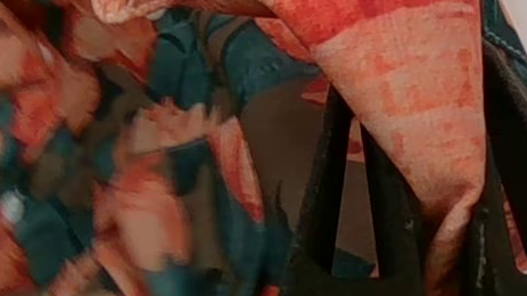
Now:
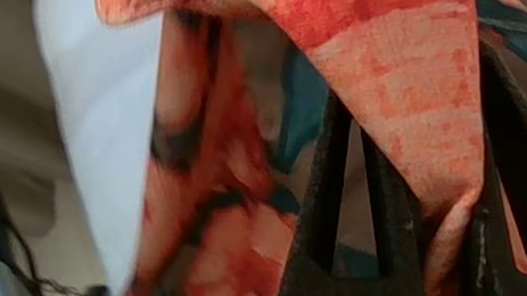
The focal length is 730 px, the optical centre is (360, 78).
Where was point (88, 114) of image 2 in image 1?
out of view
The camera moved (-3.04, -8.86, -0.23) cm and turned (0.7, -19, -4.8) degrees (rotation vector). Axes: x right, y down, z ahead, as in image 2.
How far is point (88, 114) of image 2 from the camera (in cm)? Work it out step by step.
In image 1: out of view, so can't triangulate
Depth by eye ≈ 66.1 cm
